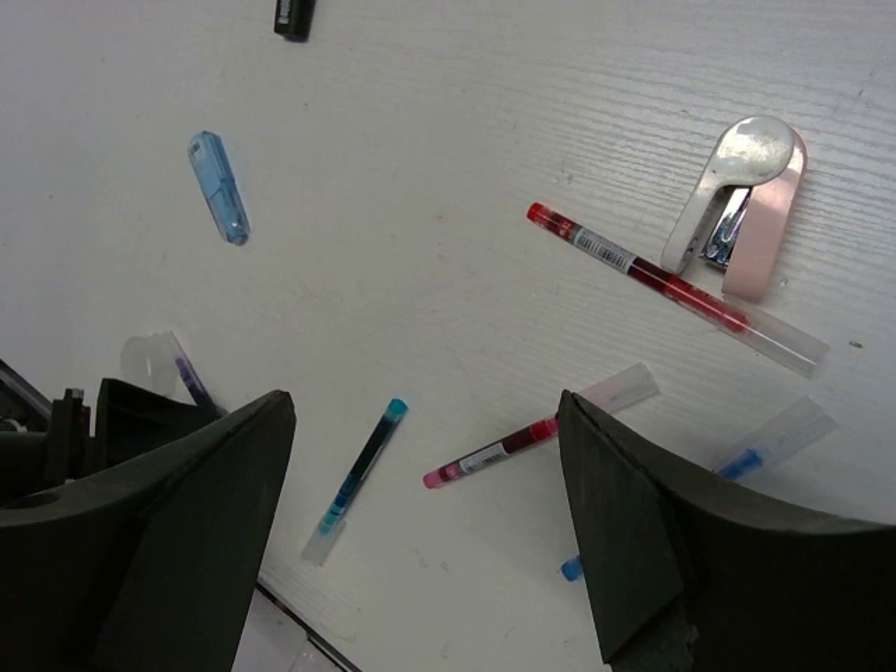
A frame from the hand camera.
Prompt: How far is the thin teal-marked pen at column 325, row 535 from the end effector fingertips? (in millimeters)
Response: 258

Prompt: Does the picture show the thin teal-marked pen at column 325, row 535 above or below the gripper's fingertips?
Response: below

